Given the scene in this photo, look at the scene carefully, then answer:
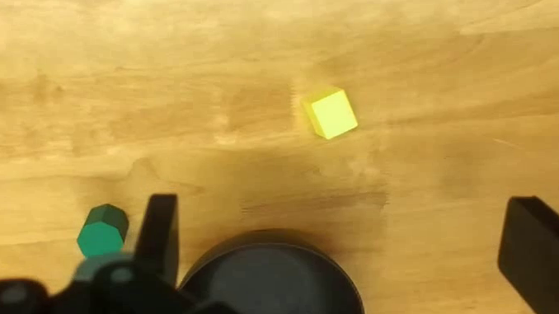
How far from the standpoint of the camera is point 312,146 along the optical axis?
0.538 meters

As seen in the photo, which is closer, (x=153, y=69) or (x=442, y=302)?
(x=153, y=69)

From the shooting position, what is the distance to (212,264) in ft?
1.787

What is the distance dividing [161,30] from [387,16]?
18.8 centimetres

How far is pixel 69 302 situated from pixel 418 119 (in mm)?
462

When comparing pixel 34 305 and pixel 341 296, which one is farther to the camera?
pixel 341 296

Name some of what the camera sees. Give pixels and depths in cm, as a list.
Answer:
- bowl [288, 292]: 58.2 cm
- green cube [102, 231]: 50.2 cm
- yellow cube [333, 114]: 50.8 cm

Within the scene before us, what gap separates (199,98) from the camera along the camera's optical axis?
513mm

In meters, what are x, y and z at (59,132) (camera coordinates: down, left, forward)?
(-0.021, 0.191, 0.509)

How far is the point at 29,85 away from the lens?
1.618 feet

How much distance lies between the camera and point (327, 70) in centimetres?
51.7

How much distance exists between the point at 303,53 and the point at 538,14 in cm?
19.7

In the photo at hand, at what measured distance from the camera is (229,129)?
52.5cm

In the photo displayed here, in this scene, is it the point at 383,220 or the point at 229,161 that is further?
the point at 383,220

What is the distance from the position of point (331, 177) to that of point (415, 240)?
104mm

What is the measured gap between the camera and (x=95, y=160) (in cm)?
52.0

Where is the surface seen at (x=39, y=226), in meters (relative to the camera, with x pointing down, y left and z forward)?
(0.063, 0.218, 0.535)

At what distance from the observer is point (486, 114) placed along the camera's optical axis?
0.546 m
